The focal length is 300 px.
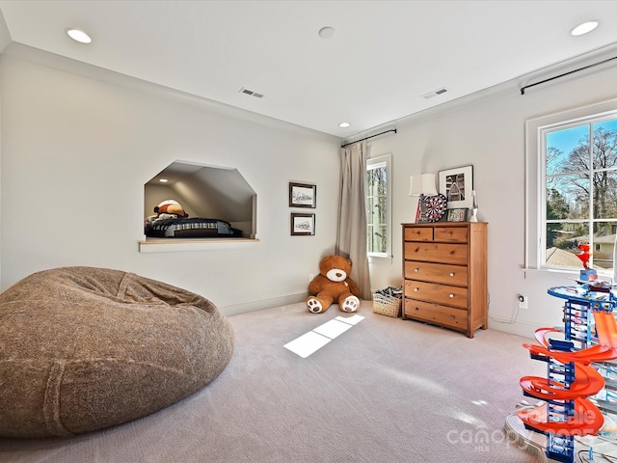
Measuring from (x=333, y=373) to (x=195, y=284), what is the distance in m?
1.89

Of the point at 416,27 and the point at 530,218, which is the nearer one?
the point at 416,27

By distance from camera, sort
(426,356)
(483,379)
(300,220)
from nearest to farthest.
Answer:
(483,379) < (426,356) < (300,220)

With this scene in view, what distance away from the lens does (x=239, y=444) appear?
4.68 feet

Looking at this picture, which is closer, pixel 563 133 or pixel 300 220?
pixel 563 133

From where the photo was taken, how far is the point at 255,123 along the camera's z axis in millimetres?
3727

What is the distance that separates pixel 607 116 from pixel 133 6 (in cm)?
362

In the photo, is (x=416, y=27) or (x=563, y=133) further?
(x=563, y=133)

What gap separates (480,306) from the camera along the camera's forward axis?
9.75ft

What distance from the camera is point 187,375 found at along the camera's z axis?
1.74 m

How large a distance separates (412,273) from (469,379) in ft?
4.61

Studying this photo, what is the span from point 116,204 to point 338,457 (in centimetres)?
275

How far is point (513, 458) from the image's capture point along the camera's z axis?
4.36ft

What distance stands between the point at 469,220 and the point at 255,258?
98.0 inches

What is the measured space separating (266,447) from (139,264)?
2.25m

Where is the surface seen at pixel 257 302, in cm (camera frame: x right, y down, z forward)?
(-64, 90, 378)

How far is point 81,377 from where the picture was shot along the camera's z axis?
1386 mm

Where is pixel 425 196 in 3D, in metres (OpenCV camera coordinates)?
(1.40, -0.42, 3.54)

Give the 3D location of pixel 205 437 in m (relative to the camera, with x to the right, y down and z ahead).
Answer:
(-0.51, 1.02, 1.47)

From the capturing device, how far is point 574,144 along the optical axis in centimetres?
261

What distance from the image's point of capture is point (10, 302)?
1638 mm

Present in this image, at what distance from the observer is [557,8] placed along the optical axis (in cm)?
187

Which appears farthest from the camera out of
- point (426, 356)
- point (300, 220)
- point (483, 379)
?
point (300, 220)
